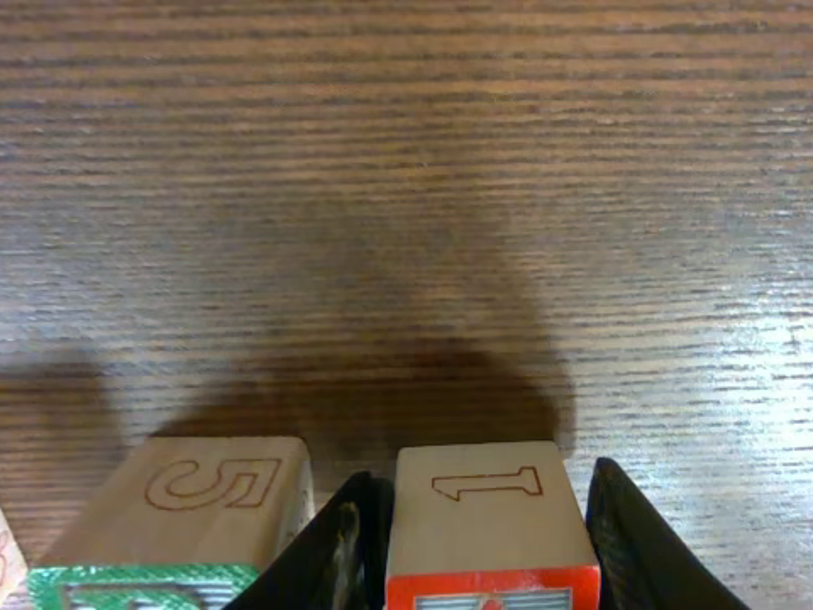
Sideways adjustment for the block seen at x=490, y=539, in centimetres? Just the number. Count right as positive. 0.4
